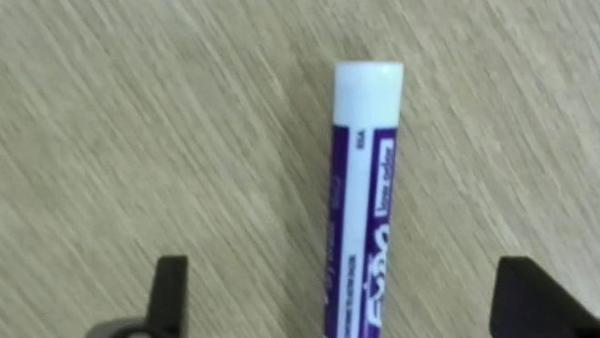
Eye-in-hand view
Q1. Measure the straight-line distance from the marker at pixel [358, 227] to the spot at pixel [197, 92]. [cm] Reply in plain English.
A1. My estimate is 5.9 cm.

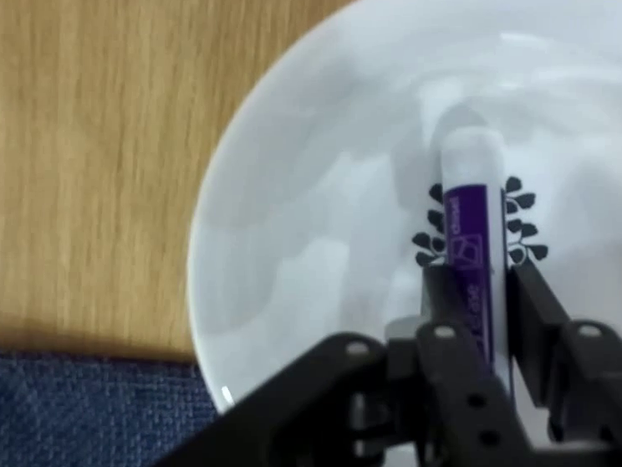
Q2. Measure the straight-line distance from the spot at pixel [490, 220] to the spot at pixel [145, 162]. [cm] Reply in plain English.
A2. My estimate is 11.3 cm.

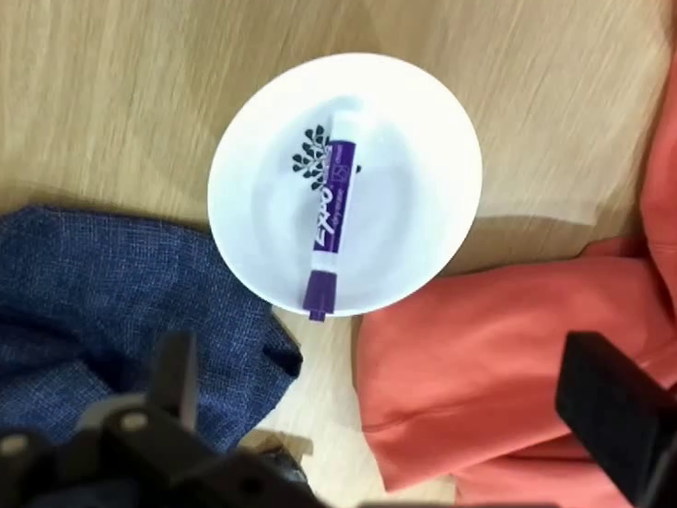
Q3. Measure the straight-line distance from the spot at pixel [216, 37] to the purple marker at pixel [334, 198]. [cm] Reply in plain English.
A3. My estimate is 11.1 cm.

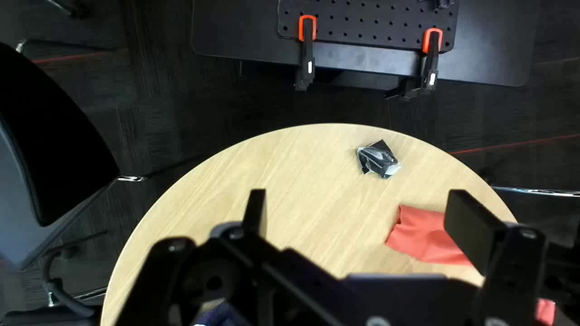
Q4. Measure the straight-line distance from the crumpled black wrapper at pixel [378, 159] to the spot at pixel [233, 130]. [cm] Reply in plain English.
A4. My estimate is 83.4 cm.

